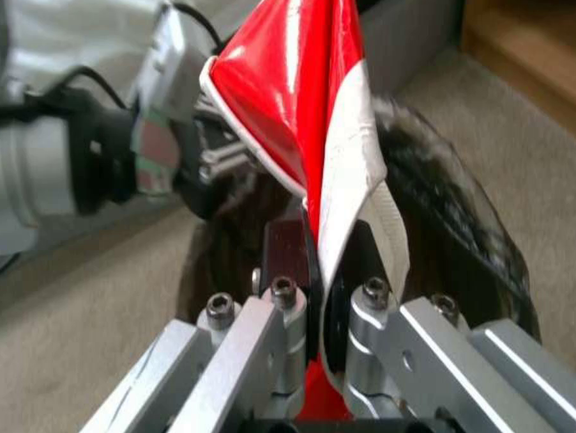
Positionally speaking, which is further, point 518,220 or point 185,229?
point 185,229

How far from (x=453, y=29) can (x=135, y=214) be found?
3.051 ft

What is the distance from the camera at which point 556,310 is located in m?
0.489

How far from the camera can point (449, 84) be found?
31.38 inches

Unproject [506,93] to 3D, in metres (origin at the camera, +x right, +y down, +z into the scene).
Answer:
(0.512, -0.216, 0.728)

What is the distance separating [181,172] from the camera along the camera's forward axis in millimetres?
278

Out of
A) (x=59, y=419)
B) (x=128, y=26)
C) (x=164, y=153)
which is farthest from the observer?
(x=59, y=419)

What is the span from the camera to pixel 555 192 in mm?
581

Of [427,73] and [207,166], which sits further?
[427,73]

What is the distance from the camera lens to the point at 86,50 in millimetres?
520

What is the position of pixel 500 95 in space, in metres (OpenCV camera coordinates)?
(0.501, -0.214, 0.732)

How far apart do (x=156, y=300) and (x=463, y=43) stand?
93.0cm

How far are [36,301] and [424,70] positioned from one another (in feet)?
3.791

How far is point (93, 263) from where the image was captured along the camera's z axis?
861 millimetres

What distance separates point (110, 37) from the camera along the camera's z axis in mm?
527

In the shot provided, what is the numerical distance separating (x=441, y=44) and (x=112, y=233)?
0.985m

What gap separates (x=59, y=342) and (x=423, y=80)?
3.446 ft

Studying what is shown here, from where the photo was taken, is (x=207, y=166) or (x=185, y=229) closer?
(x=207, y=166)

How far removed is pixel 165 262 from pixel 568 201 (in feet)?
2.846

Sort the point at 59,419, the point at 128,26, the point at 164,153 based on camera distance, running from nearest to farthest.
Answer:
the point at 164,153
the point at 128,26
the point at 59,419

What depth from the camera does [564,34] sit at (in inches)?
26.33

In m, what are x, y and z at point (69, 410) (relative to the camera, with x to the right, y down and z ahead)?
(-0.479, 0.319, 0.666)

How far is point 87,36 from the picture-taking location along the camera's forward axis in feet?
1.679
